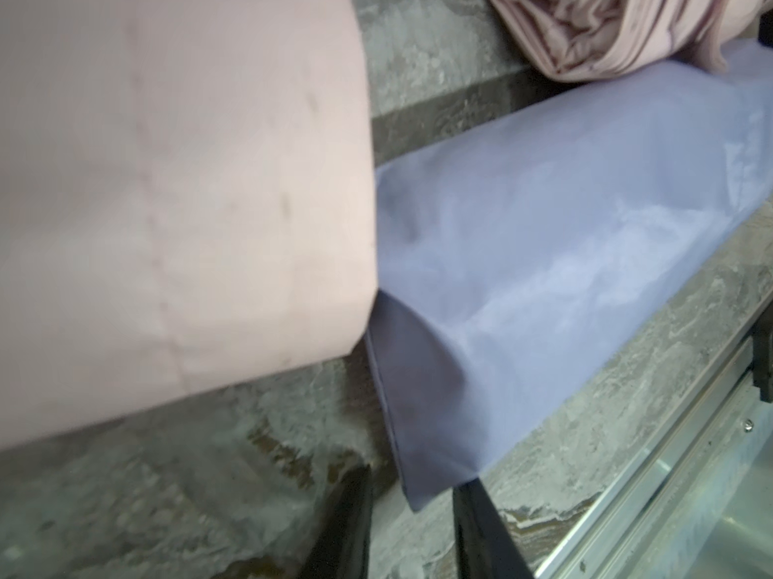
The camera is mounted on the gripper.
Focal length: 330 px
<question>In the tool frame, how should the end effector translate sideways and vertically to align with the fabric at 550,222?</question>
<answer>right 0.031 meters, up 0.067 meters</answer>
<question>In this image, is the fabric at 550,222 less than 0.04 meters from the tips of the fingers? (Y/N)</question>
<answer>N</answer>
